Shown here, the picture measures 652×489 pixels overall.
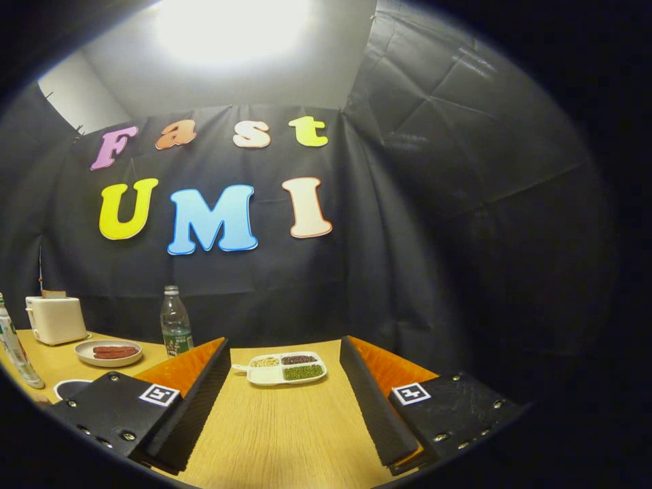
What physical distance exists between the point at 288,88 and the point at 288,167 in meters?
0.685

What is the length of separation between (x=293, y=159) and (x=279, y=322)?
788mm

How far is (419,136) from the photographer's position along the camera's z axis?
0.622 m

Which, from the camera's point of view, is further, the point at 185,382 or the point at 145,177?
the point at 145,177

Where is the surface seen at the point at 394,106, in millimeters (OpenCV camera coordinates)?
(294, -614, 681)

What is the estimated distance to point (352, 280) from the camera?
0.851m

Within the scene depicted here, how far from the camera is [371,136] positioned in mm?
882

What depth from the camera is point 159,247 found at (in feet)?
2.204

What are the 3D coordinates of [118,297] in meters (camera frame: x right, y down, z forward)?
(-0.787, 0.233, 0.555)

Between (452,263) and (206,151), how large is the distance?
1.096 metres

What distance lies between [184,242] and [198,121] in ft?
2.550

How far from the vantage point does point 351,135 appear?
38.14 inches

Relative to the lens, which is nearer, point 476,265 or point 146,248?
point 476,265

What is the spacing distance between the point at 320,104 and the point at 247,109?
430mm

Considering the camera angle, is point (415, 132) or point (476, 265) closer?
point (476, 265)

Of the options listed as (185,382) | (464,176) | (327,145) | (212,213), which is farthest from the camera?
(327,145)

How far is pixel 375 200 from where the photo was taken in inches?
34.22

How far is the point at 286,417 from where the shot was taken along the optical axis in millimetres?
214

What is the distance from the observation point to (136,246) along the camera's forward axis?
0.637 meters

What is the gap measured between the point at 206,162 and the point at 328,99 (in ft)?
2.845

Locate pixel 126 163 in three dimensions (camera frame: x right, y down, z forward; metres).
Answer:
(-0.950, -0.489, 0.694)

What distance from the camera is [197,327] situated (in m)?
0.645

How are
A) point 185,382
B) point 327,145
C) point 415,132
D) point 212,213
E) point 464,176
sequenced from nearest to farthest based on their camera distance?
1. point 185,382
2. point 464,176
3. point 415,132
4. point 212,213
5. point 327,145
